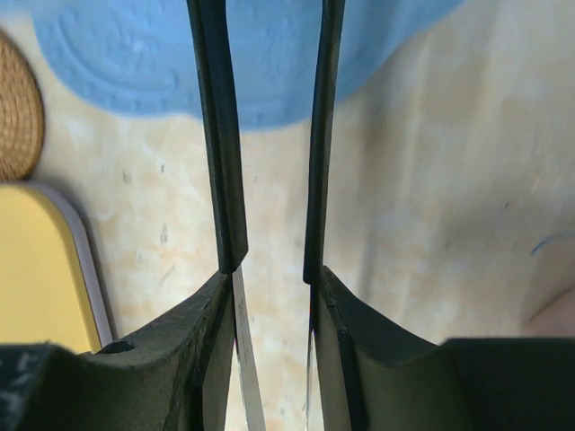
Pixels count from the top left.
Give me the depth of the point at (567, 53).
I'd say 5.5 in.

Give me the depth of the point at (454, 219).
I'd say 6.6 in.

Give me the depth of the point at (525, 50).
I'd say 5.6 in.

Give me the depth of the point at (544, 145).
I'd say 5.9 in.

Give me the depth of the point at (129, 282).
I'd say 9.3 in.

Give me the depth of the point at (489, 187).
I'd say 6.3 in.

